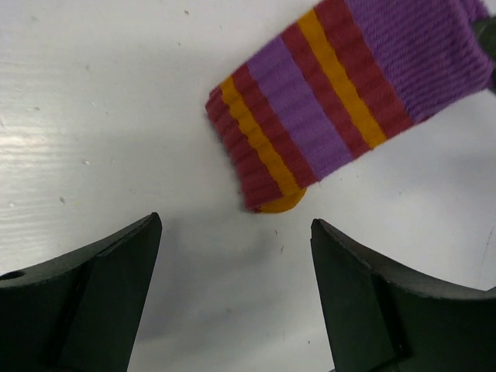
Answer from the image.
Q1. left/right distance from the fingertips to the sock at 360,70
A1. right: 6.2 centimetres

Q2. What is the depth gap between the gripper fingertips and the sock at 360,70, along the approach direction only?
A2. ~6.0 centimetres

